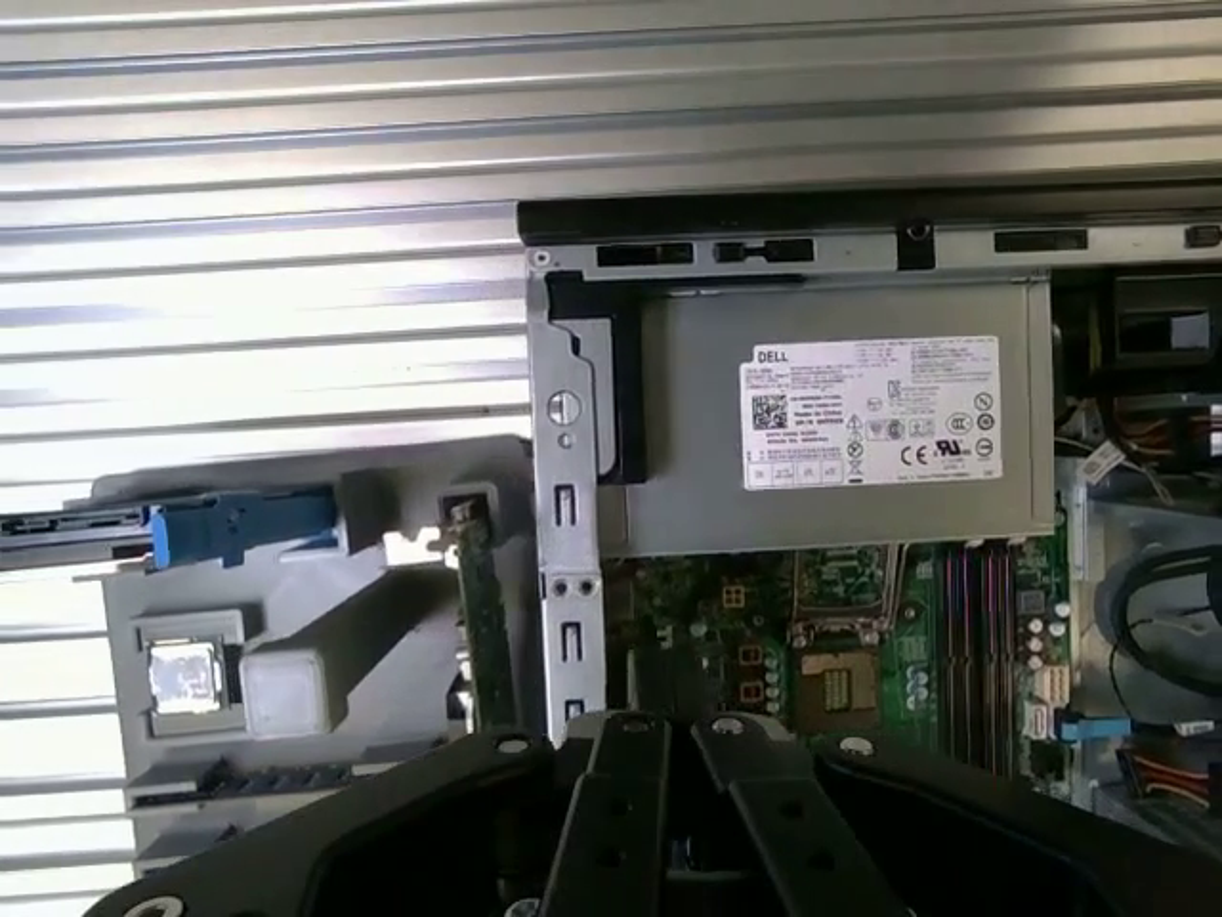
Q1. Grasp planning: width of the small silver chip at (184, 667) in mm? A rough figure will do. Answer in a sentence.
A1. It measures about 34 millimeters.

Q2. What's the depth of the small silver chip at (184, 667) in this frame in mm? A rough figure will do. Tell me briefly.
A2. Around 363 millimeters.

